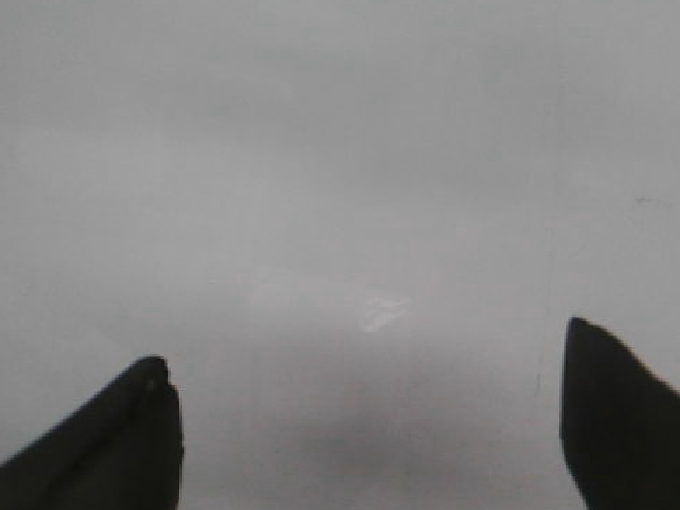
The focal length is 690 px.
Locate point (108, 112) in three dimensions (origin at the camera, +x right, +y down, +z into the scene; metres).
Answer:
(-0.099, -0.061, 0.296)

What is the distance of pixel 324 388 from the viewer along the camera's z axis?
1.126 ft

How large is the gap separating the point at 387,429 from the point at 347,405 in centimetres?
2.3

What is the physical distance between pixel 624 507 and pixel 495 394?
0.23m

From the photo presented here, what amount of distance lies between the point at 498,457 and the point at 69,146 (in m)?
0.24

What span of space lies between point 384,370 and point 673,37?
0.19 metres

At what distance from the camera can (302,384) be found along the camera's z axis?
1.133 feet

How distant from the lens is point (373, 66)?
0.844 ft

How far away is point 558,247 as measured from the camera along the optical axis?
27.5 cm

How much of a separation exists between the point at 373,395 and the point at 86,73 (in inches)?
7.65

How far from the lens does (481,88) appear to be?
251mm

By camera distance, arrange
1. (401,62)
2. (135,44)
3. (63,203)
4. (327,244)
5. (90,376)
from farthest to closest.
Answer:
(90,376)
(63,203)
(327,244)
(135,44)
(401,62)

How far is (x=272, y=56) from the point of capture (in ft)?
0.87

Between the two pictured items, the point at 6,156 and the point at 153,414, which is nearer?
the point at 153,414

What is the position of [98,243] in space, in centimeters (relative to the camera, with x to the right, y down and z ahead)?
(-11.4, -0.6, 33.3)

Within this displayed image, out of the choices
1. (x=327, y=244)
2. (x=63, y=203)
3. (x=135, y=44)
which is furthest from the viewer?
(x=63, y=203)

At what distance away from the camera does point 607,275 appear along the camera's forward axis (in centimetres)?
27.6

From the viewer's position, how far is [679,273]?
10.56 inches

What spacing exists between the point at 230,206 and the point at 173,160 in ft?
0.10

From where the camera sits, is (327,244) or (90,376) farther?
(90,376)

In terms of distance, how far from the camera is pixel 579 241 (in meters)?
0.27

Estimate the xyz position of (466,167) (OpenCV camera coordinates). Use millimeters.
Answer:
(50, -34, 268)

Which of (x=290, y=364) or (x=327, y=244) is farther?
(x=290, y=364)
